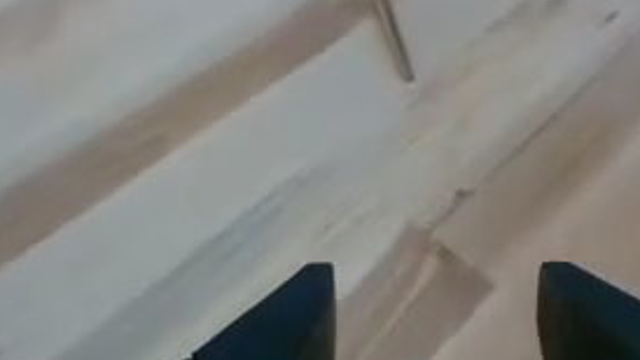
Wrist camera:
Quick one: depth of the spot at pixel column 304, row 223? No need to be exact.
Close to 0.29 m.
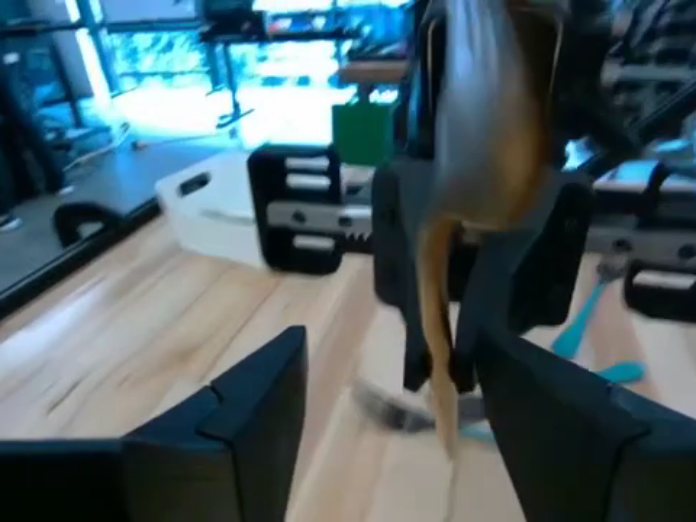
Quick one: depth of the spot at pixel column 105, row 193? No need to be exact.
Close to 3.10 m.
